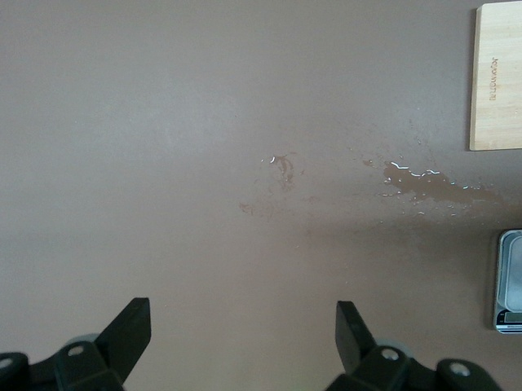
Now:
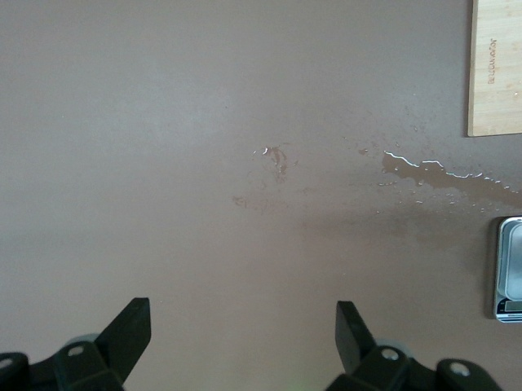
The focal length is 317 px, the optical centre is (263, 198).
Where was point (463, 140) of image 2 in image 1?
[465, 154]
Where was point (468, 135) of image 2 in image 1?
[470, 149]
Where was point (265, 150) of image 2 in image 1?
[272, 159]
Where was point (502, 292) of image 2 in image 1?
[502, 304]
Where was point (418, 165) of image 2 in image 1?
[421, 177]
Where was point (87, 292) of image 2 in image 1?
[92, 294]
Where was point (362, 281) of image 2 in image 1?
[364, 289]
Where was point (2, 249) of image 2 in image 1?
[9, 250]
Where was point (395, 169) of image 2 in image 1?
[399, 180]
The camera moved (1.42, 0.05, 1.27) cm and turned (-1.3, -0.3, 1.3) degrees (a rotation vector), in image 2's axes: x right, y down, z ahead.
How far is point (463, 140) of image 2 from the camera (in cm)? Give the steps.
Match in image 1: (465, 154)
Lens distortion: small
Without the rotation = (465, 154) rotated by (1.3, 0.3, -1.3) degrees = (467, 142)
Parallax in x = 467 − 463 = 4 px, too small to triangulate
Depth by eye ≈ 55.1 cm
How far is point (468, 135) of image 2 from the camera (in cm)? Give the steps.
Match in image 1: (470, 149)
Lens distortion: small
Without the rotation = (470, 149) rotated by (1.3, 0.3, -1.3) degrees = (472, 137)
Parallax in x = 472 − 468 = 4 px, too small to triangulate
Depth by eye ≈ 54.5 cm
